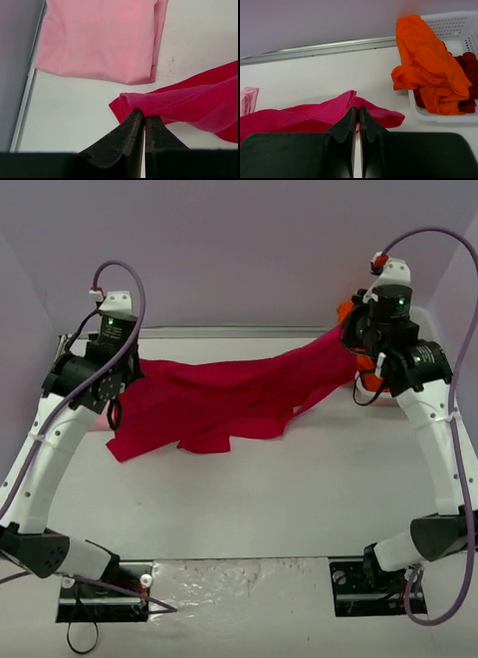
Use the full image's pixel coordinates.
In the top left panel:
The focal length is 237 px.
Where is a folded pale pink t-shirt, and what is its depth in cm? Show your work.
Pixel: (100, 33)
Edges: (43, 18), (160, 35)
Size in pixels = √((160 - 43)² + (35 - 18)²) = 118 px
Physical size ≈ 24.8 cm
Depth = focal length × physical size / size in pixels = 237 × 24.8 / 118 = 49.8 cm
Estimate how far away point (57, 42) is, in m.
0.497
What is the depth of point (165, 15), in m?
0.502
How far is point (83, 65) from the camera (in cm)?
48.3
